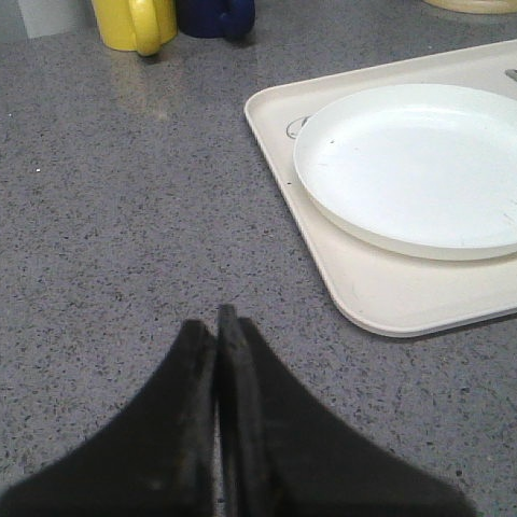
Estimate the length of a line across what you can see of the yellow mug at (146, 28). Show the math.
Physical size ≈ 8.2 cm
Endpoints: (99, 28), (176, 28)
Size in the image = 176 - 99 = 77 px
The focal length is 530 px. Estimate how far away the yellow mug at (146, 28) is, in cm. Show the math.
Distance from the camera = focal length · physical size / size in the image = 530 · 8.2 / 77 = 56.4 cm
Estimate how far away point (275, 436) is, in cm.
7.1
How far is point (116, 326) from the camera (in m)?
0.30
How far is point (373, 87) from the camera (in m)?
0.46
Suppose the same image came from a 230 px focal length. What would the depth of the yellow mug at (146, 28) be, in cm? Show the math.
Distance from the camera = focal length · physical size / size in the image = 230 · 8.2 / 77 = 24.5 cm
